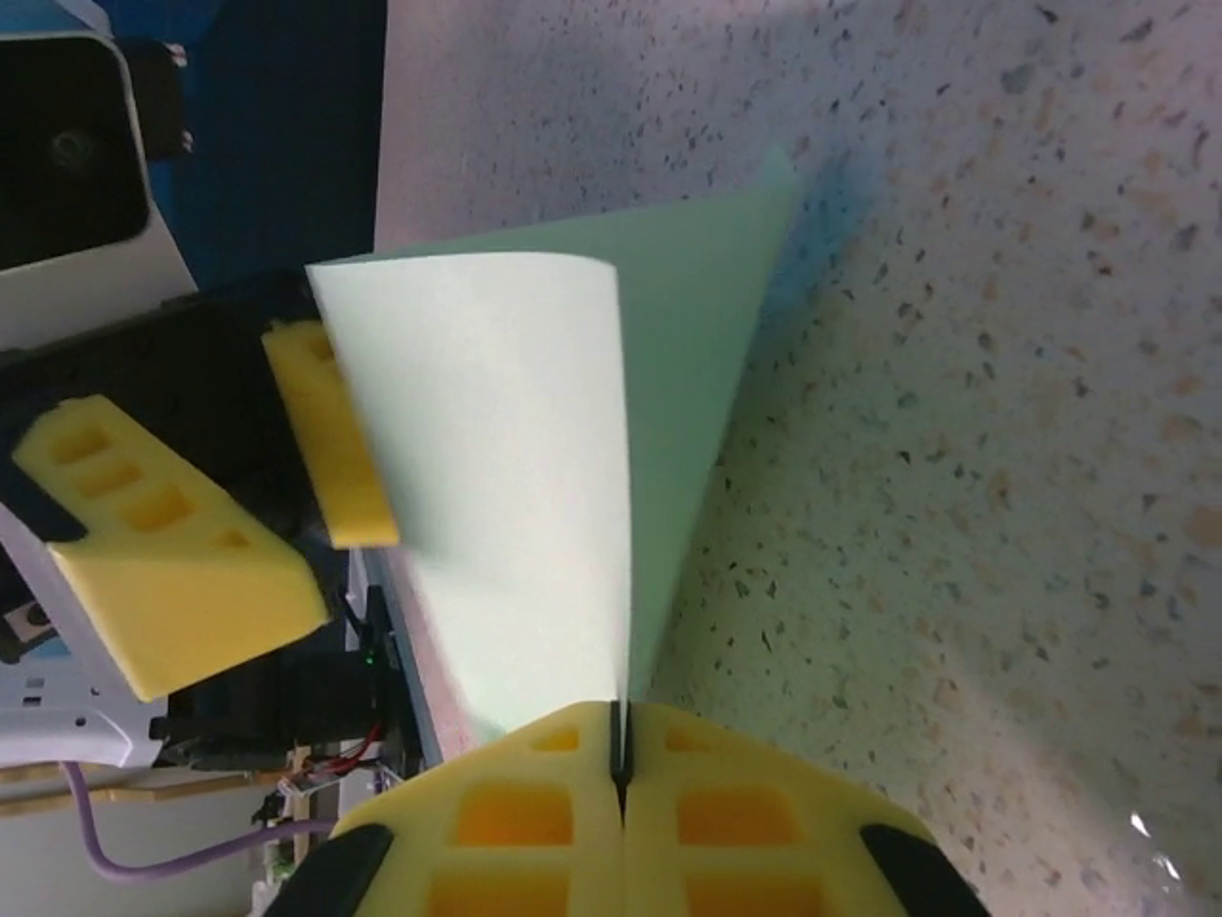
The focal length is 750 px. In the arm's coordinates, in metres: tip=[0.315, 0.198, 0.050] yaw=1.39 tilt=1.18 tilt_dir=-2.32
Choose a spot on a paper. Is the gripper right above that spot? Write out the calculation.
Paper: pixel (690, 253)
Where the gripper would land: (893, 700)
Error right in the picture ≈ -0.018 m
Error up in the picture ≈ 0.071 m
Picture right, in the arm's axes = (cos(yaw), sin(yaw)) = (cos(1.39), sin(1.39)) = (0.180, 0.984)
Picture up, in the arm's axes = (-sin(yaw), cos(yaw)) = (-0.984, 0.180)
Move = error right × picture right + error up × picture up = -0.018 × (0.180, 0.984) + 0.071 × (-0.984, 0.180) = (-0.073, -0.005) m
Target = tip + move = (0.315, 0.198) + (-0.073, -0.005) = (0.242, 0.193) m
Distance to move = √((-0.073)² + (-0.005)²) = 0.073 m
Lined up (within 0.02 m)? 0.073 ≥ 0.02, so no
